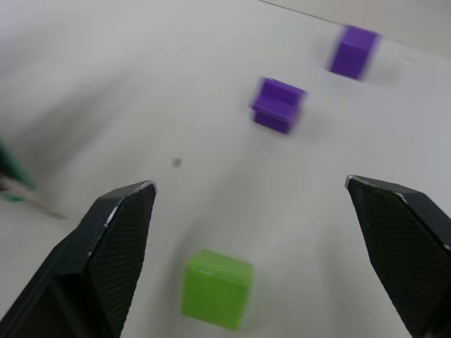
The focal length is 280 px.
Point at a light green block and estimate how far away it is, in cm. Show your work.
Position in the image: (216, 287)
Edge pixels: (184, 278), (247, 298)
Span in pixels = √((247 − 184)² + (298 − 278)²) = 66 px
Real span ≈ 2.9 cm
Distance from the camera = focal length × real span ÷ span in pixels = 280 × 2.9 ÷ 66 = 12.3 cm
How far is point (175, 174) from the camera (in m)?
0.180
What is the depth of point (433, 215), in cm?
6.6
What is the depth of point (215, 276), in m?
0.119
